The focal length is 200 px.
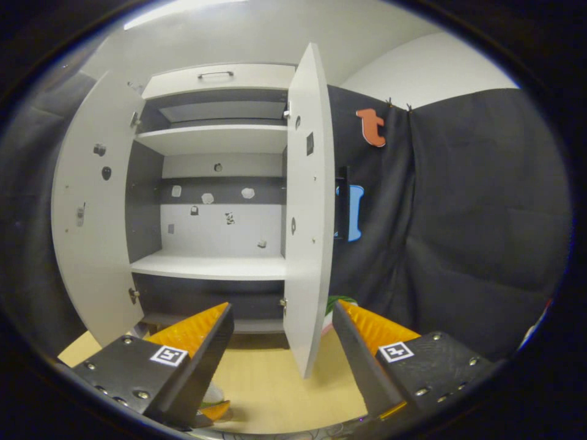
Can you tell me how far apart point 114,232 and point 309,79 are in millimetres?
589

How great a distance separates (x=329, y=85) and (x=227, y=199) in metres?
0.926

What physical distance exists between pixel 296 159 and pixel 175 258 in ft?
1.822

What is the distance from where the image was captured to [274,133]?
51.1cm

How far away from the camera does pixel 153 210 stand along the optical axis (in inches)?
23.40

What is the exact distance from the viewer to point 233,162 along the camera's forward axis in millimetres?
712

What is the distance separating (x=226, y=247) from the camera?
2.428 feet

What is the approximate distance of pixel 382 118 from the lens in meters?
0.947

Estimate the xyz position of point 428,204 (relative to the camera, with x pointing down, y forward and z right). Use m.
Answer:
(-0.103, 0.904, 0.754)

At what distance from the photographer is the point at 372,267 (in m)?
0.995

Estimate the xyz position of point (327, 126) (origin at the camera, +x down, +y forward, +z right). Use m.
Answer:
(-0.148, 0.242, 0.049)

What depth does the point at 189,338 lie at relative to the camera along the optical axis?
8.4 centimetres

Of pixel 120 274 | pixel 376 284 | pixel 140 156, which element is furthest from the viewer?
pixel 376 284

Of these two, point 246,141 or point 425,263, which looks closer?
point 246,141

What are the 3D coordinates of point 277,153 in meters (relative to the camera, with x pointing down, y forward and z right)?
(-0.299, 0.735, -0.059)

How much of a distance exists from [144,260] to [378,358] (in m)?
0.688

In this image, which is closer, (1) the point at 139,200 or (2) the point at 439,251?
(1) the point at 139,200

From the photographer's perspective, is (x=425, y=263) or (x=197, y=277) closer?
(x=197, y=277)

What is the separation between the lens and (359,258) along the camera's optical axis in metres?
0.971

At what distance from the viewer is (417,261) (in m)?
0.934

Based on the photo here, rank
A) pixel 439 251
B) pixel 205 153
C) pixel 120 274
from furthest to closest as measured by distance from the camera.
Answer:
1. pixel 439 251
2. pixel 205 153
3. pixel 120 274

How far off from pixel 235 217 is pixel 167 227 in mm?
292

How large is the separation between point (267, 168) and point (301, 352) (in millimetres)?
698
